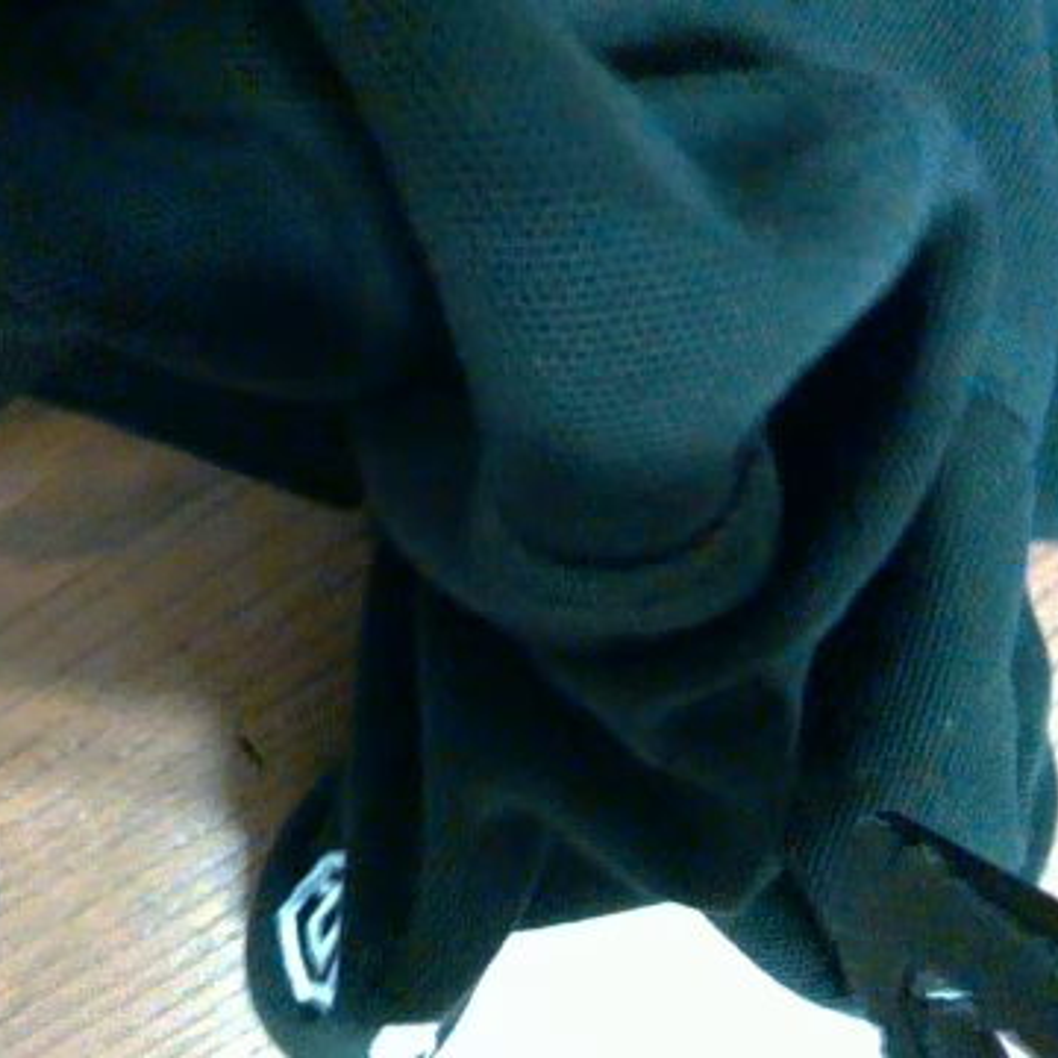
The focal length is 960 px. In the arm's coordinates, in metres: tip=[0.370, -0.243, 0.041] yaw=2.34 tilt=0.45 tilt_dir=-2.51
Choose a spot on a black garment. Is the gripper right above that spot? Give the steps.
Black garment: at (745, 304)
Spot straight below the gripper: (401, 842)
Offset right in the image ≈ 0.023 m
Offset up in the image ≈ 0.051 m
Image right, in the arm's axes = (cos(yaw), sin(yaw)) = (cos(2.34), sin(2.34)) = (-0.696, 0.718)
Image up, in the arm's axes = (-sin(yaw), cos(yaw)) = (-0.718, -0.696)
Move = offset right × image right + offset up × image up = 0.023 × (-0.696, 0.718) + 0.051 × (-0.718, -0.696) = (-0.053, -0.019) m
Goal = tip + move = (0.370, -0.243) + (-0.053, -0.019) = (0.317, -0.262) m
Length of the move = √((-0.053)² + (-0.019)²) = 0.056 m
Lined up (within 0.02 m)? 0.056 ≥ 0.02, so no
